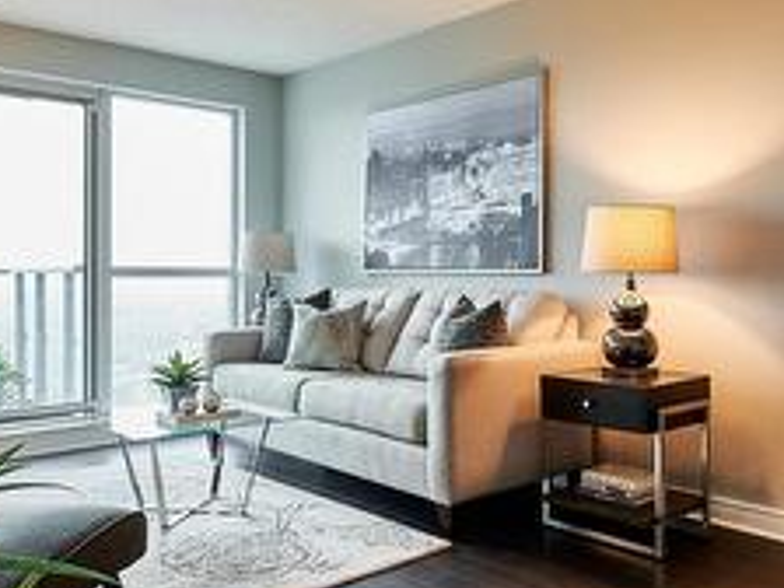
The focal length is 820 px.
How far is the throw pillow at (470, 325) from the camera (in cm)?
368.9
